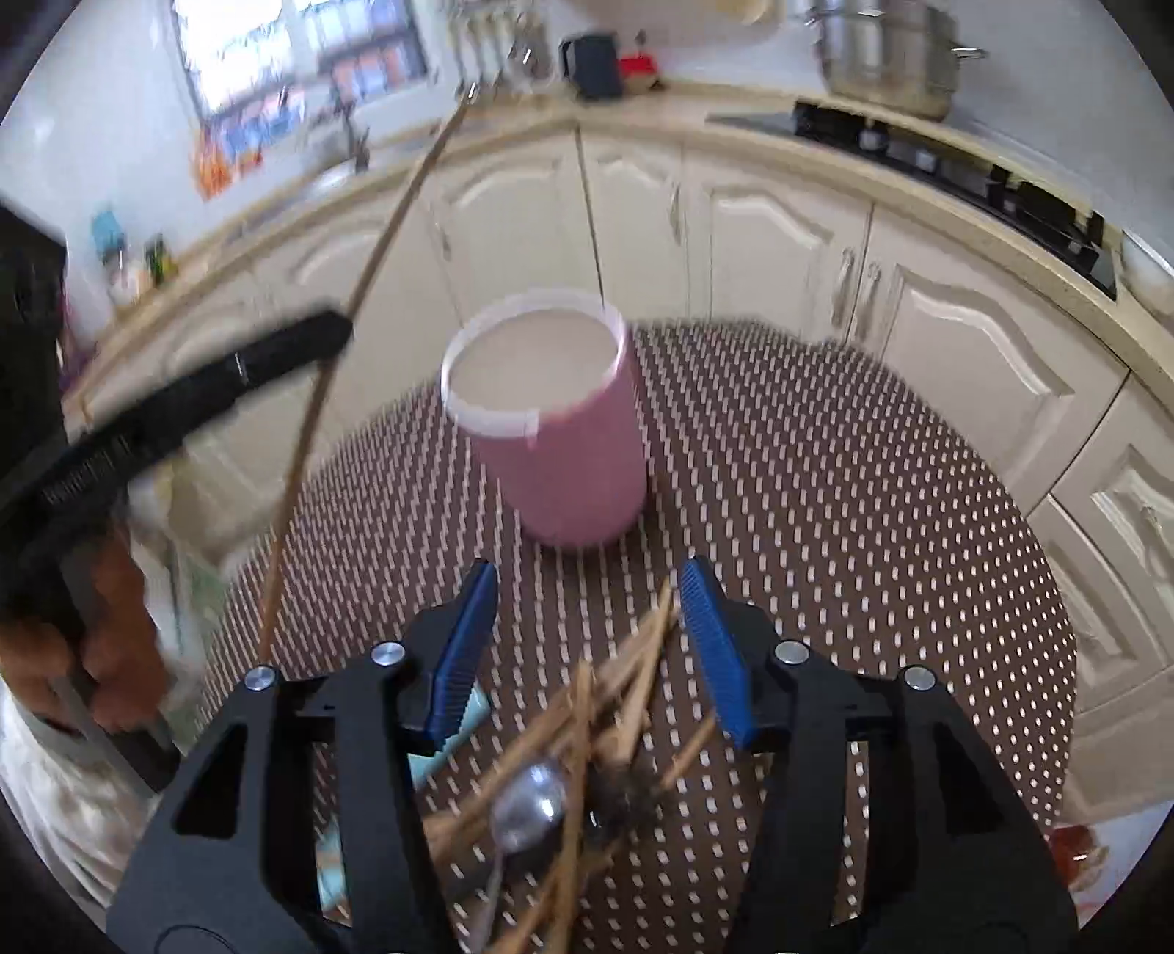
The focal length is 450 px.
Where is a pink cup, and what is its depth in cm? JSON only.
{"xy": [572, 472], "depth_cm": 18.8}
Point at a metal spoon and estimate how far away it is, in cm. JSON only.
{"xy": [532, 803], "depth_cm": 14.2}
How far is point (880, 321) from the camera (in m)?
0.545
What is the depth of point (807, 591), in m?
0.207
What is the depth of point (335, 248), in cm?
84.0
